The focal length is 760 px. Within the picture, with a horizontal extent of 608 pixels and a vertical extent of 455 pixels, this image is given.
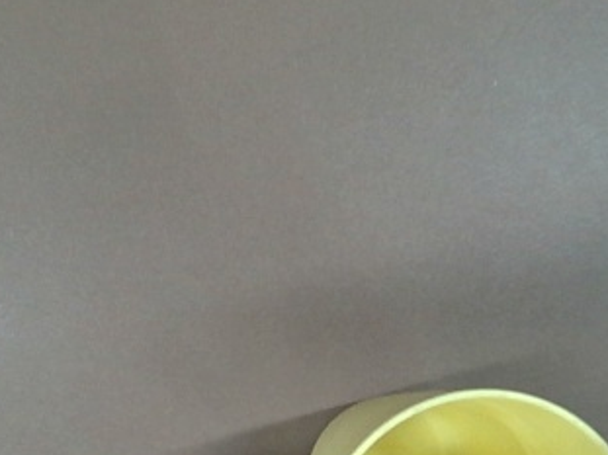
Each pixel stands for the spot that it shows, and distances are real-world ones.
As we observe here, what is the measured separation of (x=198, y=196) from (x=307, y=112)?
0.149ft

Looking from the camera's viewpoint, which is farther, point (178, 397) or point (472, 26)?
point (472, 26)

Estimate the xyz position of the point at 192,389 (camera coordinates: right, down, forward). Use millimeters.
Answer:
(-36, 53, 241)

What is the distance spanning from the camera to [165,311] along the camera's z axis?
24.3cm

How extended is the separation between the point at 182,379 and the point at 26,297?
0.06 meters

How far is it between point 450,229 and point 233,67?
89mm

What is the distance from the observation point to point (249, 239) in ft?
0.82

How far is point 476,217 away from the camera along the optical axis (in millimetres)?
262

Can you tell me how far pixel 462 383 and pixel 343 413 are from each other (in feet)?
0.14

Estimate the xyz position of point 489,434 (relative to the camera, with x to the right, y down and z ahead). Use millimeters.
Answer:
(59, 66, 239)

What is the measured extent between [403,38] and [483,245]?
7.4cm

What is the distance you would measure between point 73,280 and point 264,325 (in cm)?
6.4

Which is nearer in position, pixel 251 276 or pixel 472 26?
pixel 251 276

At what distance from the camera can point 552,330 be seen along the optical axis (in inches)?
10.29

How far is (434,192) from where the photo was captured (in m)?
0.26

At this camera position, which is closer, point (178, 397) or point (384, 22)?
point (178, 397)

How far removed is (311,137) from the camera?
0.842 feet

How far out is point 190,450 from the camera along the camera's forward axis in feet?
0.78

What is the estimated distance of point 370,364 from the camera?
25.1 cm

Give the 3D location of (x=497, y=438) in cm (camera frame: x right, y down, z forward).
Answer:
(6.1, 6.7, 23.8)

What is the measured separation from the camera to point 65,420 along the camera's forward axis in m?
0.23
